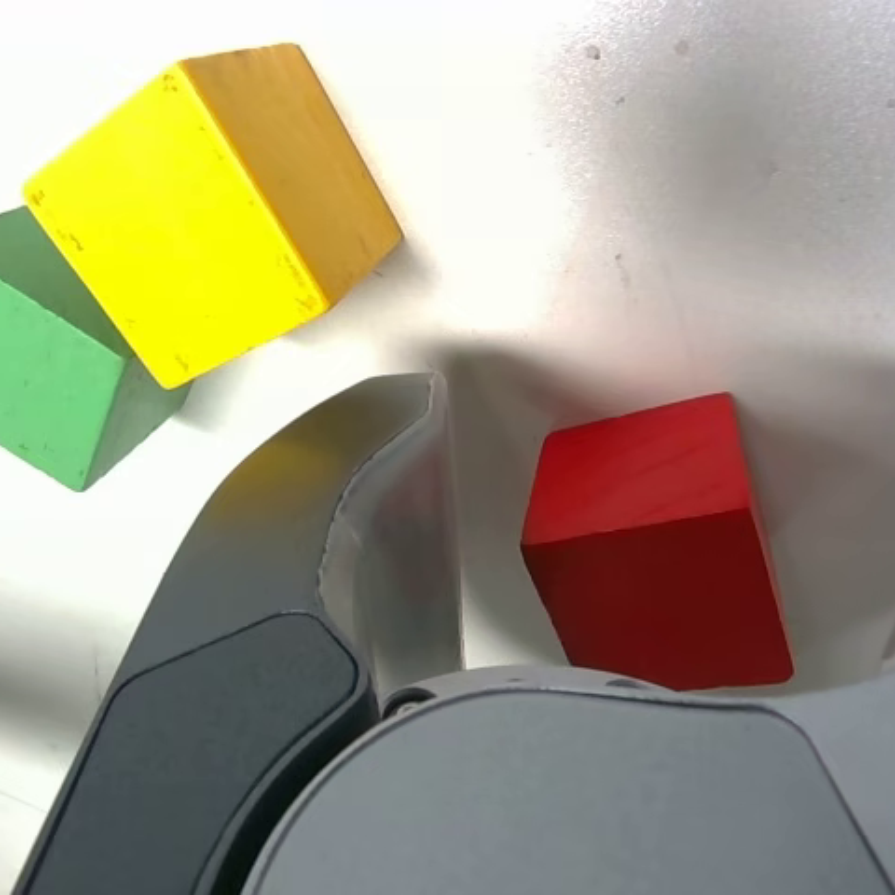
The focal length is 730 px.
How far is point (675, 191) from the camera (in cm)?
13.0
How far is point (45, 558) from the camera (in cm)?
23.6
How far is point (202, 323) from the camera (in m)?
0.123
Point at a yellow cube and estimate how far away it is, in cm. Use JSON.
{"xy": [209, 196], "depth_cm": 11.2}
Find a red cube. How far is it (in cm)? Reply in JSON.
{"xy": [659, 543], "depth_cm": 12.3}
